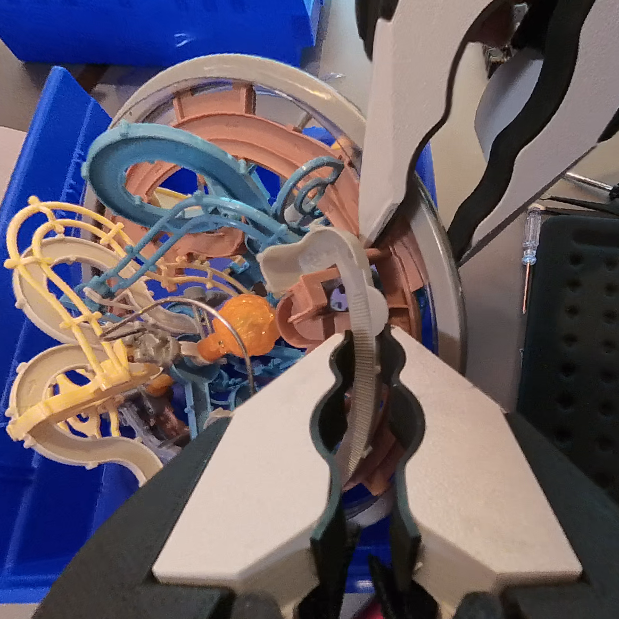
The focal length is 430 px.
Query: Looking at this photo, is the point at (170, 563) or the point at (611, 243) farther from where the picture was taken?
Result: point at (611, 243)
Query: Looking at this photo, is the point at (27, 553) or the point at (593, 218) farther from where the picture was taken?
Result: point at (593, 218)
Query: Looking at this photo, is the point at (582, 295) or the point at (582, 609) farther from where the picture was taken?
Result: point at (582, 295)
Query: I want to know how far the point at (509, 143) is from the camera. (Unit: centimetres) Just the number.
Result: 13.2
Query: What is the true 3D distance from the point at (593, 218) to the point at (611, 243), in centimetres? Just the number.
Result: 2.5
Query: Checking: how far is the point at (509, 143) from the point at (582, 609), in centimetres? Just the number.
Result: 12.6
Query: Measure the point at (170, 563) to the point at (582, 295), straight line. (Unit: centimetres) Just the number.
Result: 29.7
